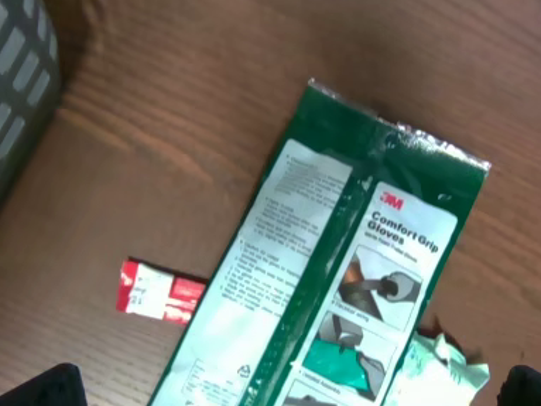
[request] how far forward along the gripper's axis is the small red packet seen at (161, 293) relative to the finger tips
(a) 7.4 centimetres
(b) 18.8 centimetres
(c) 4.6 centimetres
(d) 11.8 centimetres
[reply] b
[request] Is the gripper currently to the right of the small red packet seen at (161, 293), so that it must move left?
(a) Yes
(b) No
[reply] a
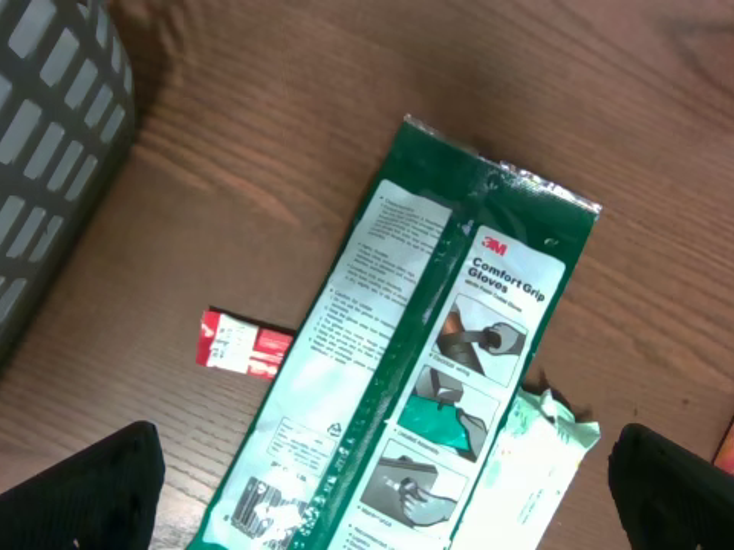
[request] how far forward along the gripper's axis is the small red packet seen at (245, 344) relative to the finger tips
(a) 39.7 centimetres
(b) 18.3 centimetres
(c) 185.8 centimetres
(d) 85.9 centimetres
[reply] b
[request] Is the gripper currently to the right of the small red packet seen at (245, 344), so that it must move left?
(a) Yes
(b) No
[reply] a
